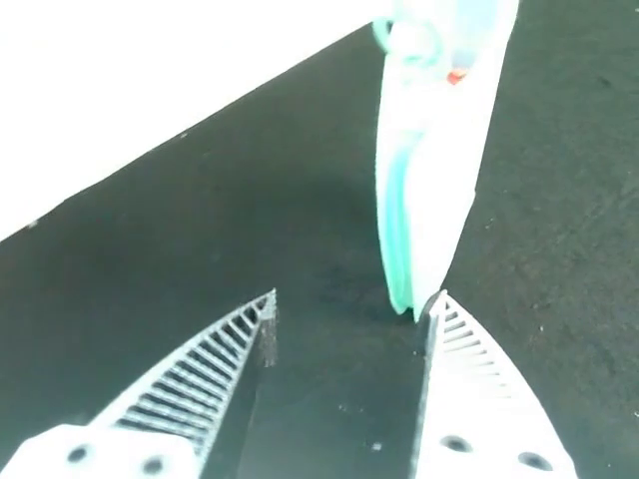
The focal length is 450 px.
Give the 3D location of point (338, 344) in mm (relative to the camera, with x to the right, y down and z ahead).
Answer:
(17, 90, 386)

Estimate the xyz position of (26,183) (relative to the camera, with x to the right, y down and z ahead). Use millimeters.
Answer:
(-285, -55, 440)

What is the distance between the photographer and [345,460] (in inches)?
13.72

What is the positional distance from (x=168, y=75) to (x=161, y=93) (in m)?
0.020

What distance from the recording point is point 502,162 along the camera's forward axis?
41.0 centimetres

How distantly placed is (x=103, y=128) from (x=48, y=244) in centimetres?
15.8

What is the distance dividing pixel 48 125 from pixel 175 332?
223 millimetres

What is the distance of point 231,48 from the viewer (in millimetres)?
472

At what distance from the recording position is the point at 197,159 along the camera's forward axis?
50.3 cm

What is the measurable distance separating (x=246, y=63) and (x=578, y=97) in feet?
1.095

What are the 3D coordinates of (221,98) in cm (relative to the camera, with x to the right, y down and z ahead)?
(-11.0, -15.9, 50.8)

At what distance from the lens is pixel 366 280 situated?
400 mm

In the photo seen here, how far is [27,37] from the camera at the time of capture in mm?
354

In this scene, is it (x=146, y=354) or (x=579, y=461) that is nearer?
(x=579, y=461)

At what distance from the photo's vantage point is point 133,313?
0.448 meters

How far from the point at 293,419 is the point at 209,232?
20.3 cm

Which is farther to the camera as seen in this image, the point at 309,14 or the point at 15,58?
the point at 309,14

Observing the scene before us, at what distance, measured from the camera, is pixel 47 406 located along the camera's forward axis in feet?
1.416

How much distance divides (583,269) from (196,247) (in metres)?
0.349

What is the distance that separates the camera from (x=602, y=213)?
0.369 metres
